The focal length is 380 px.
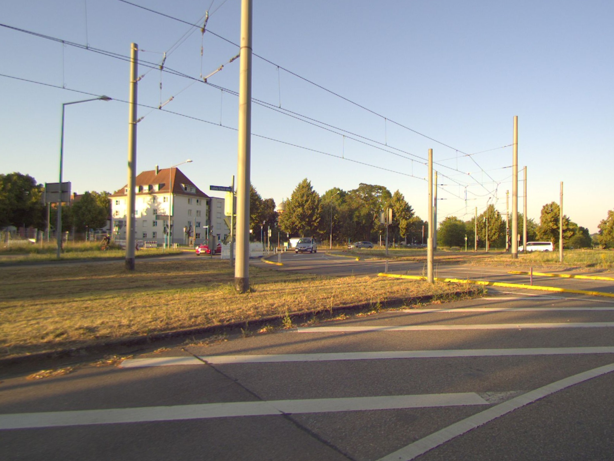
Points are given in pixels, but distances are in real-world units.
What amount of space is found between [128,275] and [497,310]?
10692 millimetres

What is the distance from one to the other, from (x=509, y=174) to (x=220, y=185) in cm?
1780

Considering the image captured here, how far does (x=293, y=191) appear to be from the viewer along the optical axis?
69916 millimetres

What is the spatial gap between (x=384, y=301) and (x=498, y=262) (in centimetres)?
1366

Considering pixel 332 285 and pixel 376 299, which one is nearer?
pixel 376 299

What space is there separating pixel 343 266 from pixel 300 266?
1.87 metres

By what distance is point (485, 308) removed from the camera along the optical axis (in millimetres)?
7252

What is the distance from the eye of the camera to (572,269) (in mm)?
15319

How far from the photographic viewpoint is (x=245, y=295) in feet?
24.6

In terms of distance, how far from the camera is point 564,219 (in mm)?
77884

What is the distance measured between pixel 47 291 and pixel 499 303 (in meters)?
10.1

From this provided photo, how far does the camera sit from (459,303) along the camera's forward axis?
778cm

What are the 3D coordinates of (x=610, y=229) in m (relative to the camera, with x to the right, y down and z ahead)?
(52.79, -0.21, 65.75)

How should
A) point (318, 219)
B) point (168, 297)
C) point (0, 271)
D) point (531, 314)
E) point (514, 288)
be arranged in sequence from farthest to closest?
point (318, 219), point (0, 271), point (514, 288), point (168, 297), point (531, 314)

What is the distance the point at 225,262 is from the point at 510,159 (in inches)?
724

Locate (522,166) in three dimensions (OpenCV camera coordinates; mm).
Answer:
(22014, -6326, 38889)

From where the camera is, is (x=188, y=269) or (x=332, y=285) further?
(x=188, y=269)

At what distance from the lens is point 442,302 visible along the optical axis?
7800mm

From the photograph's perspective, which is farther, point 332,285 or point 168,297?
point 332,285

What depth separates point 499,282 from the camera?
11108 mm

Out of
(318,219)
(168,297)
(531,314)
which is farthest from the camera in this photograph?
(318,219)

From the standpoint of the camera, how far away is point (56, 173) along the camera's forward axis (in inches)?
951

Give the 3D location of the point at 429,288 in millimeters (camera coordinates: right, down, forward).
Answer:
(2745, 1248, 8558)
